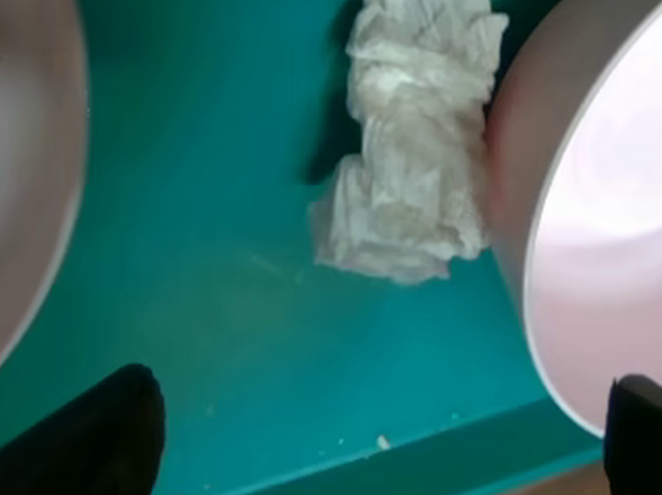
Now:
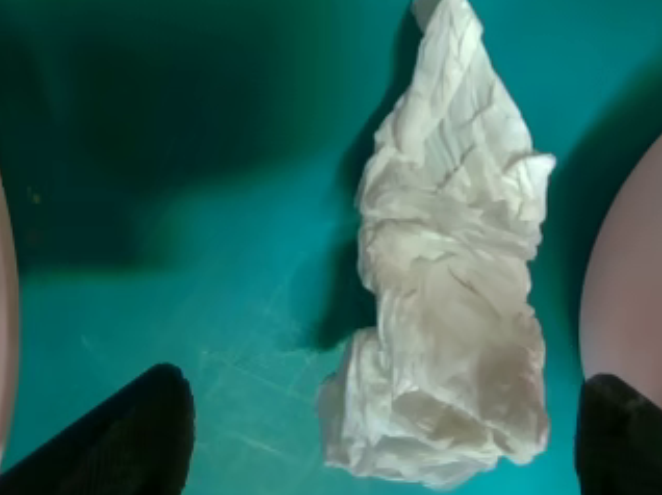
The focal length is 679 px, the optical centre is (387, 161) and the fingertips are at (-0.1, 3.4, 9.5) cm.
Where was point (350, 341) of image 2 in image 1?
[337, 166]
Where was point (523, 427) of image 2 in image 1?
[472, 226]
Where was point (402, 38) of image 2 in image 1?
out of view
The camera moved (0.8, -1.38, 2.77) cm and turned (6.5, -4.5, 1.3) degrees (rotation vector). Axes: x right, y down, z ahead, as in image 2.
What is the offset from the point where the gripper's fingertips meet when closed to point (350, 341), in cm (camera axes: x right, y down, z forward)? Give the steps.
In image 1: (337, 166)
Lens distortion: small
Corrected for the turn = (337, 166) rotated by (-6.5, 4.5, -1.3) degrees = (391, 244)
Disparity in y = 244 - 341 = -97 px
Pixels from centre = 244 - 161 = 83 px
Depth = (focal length · move down - pixels from centre · move ahead) / disparity = (679 · (-1.38) - 83 · 2.77) / (-97) = (-937.02 - 229.91) / (-97) = -1166.93 / (-97) = 12.0 cm
Right of the camera = (x - centre x) · depth / focal length = (350 - 387) · 12.0 / 679 = -0.7 cm
Down from the camera = (y - centre y) · depth / focal length = (341 - 161) · 12.0 / 679 = 3.2 cm
Offset = (right, down, depth) - fingertips = (-0.7, 3.2, 12.0) - (-0.1, 3.4, 9.5) = (-0.6, -0.2, 2.5) cm
Between the fingers? no
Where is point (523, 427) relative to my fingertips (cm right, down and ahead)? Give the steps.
In image 1: (472, 226)
Lens distortion: small
Corrected for the turn = (472, 226) rotated by (-6.5, 4.5, -1.3) degrees = (531, 304)
Disparity in y = 304 - 427 = -123 px
Pixels from centre = 304 - 161 = 143 px
Depth = (focal length · move down - pixels from centre · move ahead) / disparity = (679 · (-1.38) - 143 · 2.77) / (-123) = (-937.02 - 396.11) / (-123) = -1333.13 / (-123) = 10.8 cm
Right of the camera = (x - centre x) · depth / focal length = (523 - 387) · 10.8 / 679 = 2.2 cm
Down from the camera = (y - centre y) · depth / focal length = (427 - 161) · 10.8 / 679 = 4.2 cm
Offset = (right, down, depth) - fingertips = (2.2, 4.2, 10.8) - (-0.1, 3.4, 9.5) = (2.3, 0.8, 1.3) cm
Between the fingers? maybe
